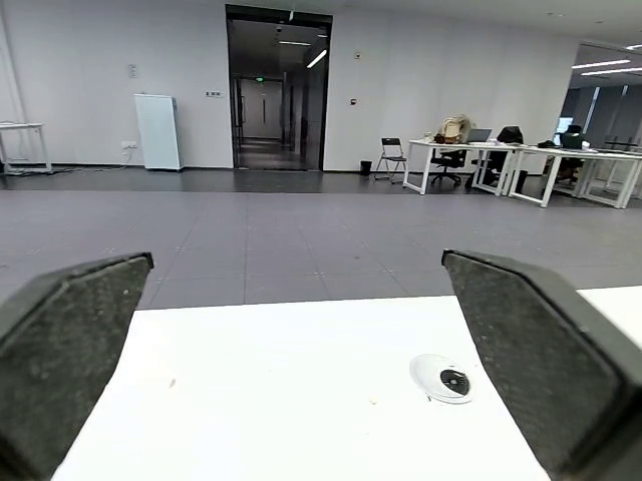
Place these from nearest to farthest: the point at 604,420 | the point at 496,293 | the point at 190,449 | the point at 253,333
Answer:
1. the point at 604,420
2. the point at 496,293
3. the point at 190,449
4. the point at 253,333

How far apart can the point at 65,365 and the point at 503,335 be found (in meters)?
0.101

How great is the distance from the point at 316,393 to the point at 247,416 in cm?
5.9

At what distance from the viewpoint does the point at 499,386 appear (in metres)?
0.076

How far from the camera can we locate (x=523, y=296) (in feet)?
0.220

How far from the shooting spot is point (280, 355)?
0.297 m

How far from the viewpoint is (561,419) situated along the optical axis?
6.2 centimetres

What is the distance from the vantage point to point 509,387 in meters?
0.073

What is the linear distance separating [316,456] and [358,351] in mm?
108

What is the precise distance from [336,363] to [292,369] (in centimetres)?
4.3

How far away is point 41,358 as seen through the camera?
61 mm

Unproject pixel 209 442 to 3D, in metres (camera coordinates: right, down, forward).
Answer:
(-0.074, 0.139, 0.218)

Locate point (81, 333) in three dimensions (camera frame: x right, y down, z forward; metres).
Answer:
(-0.054, 0.020, 0.071)

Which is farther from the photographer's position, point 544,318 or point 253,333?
point 253,333

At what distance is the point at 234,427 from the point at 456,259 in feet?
0.708

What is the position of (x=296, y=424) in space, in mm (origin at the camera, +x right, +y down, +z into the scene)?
(-13, 136, 236)

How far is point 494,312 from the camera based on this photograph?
0.076 meters

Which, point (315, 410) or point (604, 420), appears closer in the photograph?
point (604, 420)

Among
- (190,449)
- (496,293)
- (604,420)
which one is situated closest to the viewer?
(604,420)

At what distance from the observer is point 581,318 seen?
0.197 ft

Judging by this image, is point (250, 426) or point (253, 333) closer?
point (250, 426)

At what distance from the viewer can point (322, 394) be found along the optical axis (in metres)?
0.260

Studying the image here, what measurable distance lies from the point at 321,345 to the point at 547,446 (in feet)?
0.845
